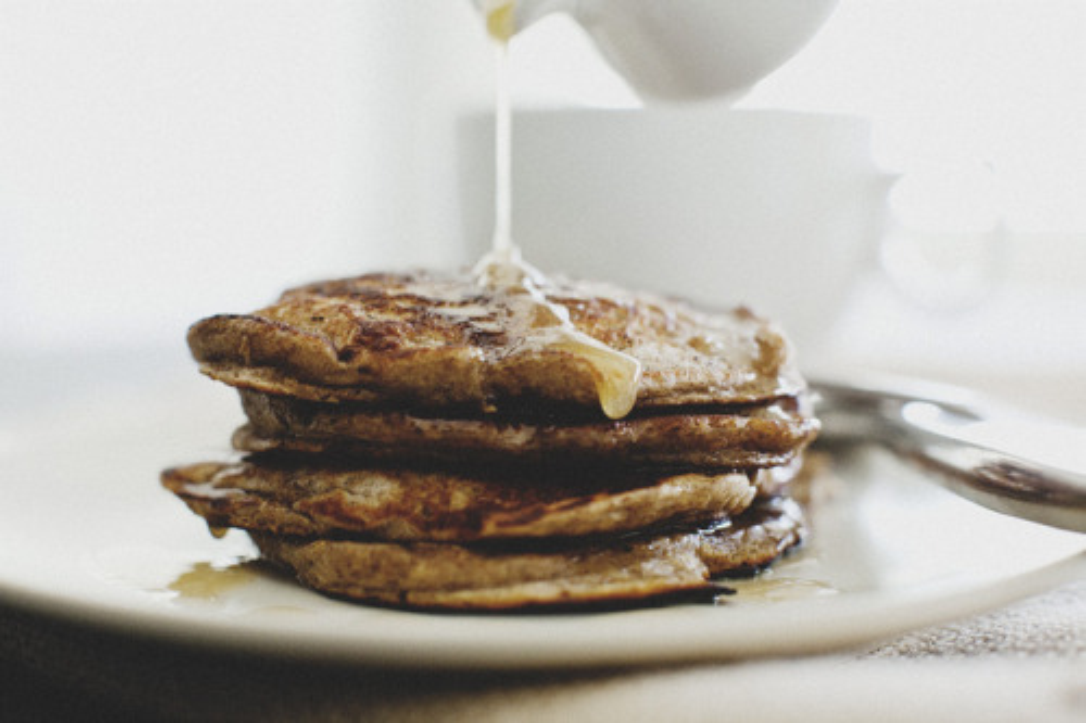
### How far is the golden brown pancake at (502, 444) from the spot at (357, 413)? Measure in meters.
0.027 meters.

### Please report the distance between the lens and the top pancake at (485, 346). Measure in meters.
0.303 meters.

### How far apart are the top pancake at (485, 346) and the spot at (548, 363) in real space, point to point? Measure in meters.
0.015 meters.

